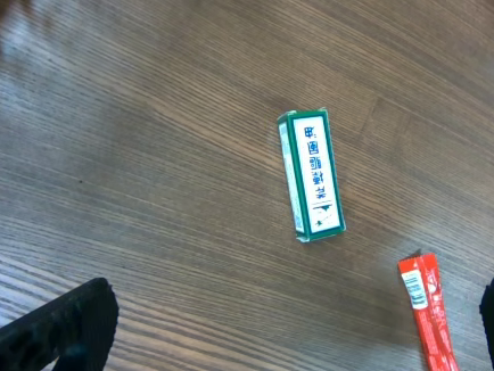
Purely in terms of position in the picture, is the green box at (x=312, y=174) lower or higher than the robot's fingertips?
Higher.
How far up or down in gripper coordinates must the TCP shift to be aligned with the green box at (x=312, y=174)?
Down by 5.2 centimetres.
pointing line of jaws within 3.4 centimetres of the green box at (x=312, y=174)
No.
